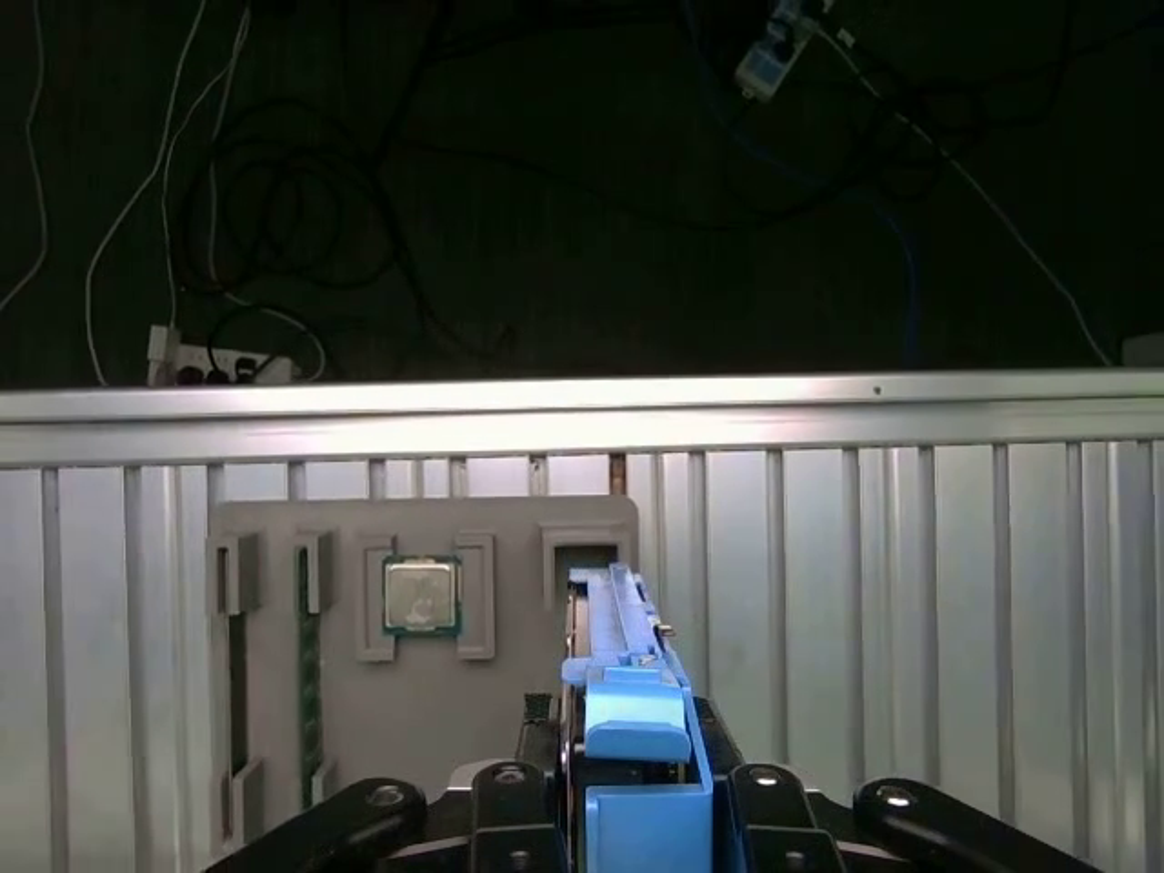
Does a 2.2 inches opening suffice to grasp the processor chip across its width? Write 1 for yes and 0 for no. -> 1
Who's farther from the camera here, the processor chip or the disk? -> processor chip
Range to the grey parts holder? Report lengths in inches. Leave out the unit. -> 13.7
